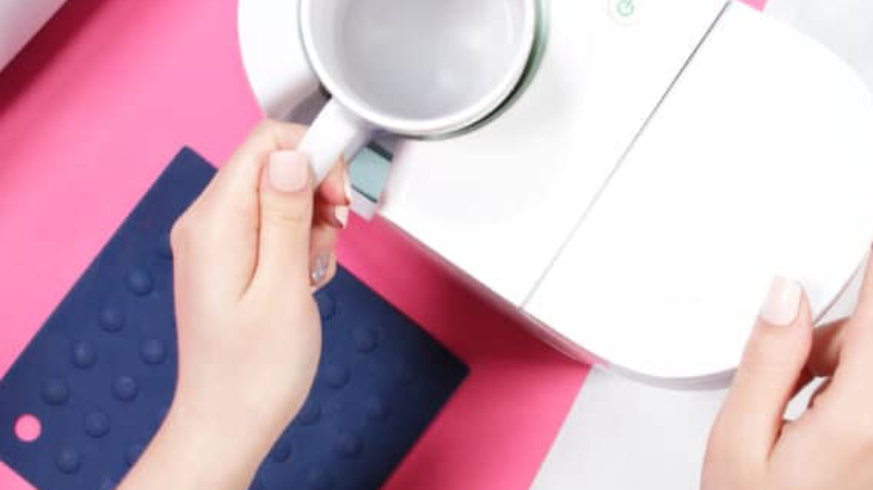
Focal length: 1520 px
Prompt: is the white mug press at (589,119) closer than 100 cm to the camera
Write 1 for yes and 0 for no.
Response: 1

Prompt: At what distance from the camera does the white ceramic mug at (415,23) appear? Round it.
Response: Approx. 58 cm.

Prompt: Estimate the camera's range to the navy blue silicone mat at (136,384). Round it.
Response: Approx. 73 cm.

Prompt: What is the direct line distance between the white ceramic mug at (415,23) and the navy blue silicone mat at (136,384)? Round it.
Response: Approx. 26 cm.

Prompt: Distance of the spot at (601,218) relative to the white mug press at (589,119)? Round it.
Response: Approx. 4 cm.

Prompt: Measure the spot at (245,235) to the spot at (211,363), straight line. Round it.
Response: Approx. 5 cm.

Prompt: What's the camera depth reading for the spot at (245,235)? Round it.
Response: Approx. 54 cm.

